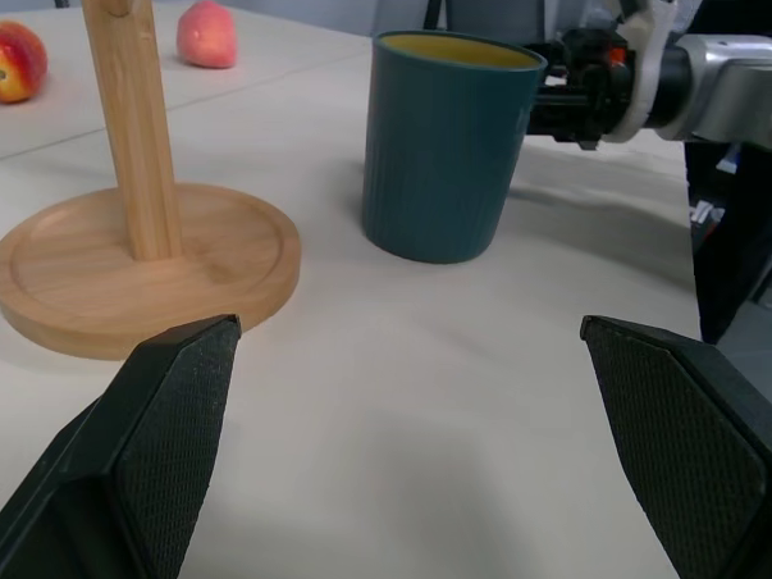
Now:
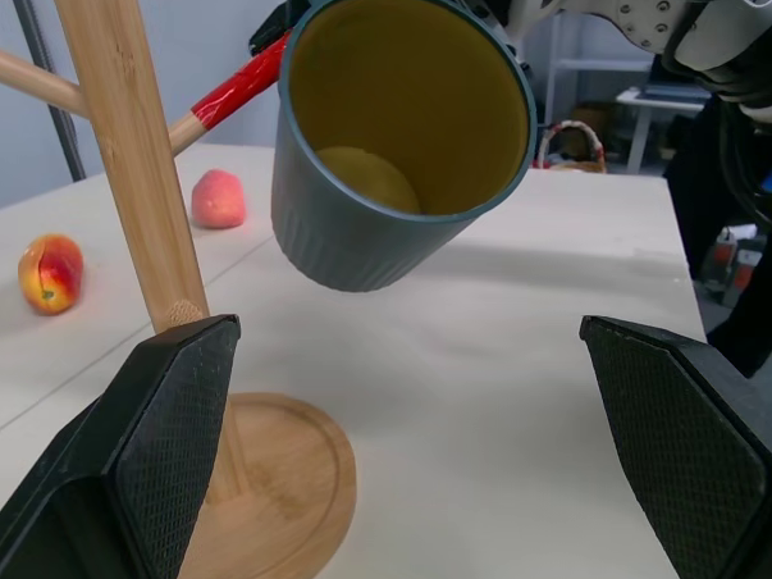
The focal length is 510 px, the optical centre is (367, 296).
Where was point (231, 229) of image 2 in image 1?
[216, 70]
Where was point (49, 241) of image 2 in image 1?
[7, 24]
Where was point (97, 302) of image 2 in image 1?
[57, 102]
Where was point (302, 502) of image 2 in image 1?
[235, 272]
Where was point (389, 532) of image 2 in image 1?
[323, 315]
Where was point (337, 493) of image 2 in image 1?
[274, 271]
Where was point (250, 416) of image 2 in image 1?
[194, 202]
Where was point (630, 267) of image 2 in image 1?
[625, 161]
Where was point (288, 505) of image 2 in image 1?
[220, 272]
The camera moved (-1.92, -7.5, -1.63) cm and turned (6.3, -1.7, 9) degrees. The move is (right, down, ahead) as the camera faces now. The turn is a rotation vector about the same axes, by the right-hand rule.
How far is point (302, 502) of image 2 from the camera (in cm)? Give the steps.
Same point in image 1: (235, 272)
Lens distortion: small
Corrected for the turn = (235, 272) rotated by (-6.3, 1.7, -9) degrees = (253, 348)
Disparity in y = 348 - 502 = -154 px
Pixels from centre = 348 - 296 = 52 px
Depth = (focal length * move down - pixels from centre * move ahead) / disparity = (510 * (-7.5) - 52 * (-1.63)) / (-154) = (-3825 - (-84.76)) / (-154) = -3740.24 / (-154) = 24.3 cm
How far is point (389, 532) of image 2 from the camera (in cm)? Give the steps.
Same point in image 1: (323, 315)
Lens distortion: small
Corrected for the turn = (323, 315) rotated by (-6.3, 1.7, -9) degrees = (346, 377)
Disparity in y = 377 - 532 = -155 px
Pixels from centre = 377 - 296 = 81 px
Depth = (focal length * move down - pixels from centre * move ahead) / disparity = (510 * (-7.5) - 81 * (-1.63)) / (-155) = (-3825 - (-132.03)) / (-155) = -3692.97 / (-155) = 23.8 cm
